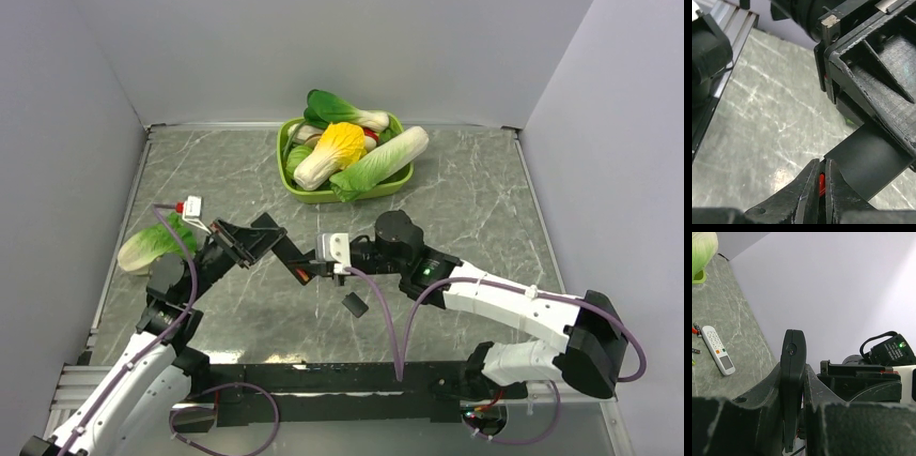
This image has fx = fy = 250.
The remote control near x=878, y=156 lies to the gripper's right.
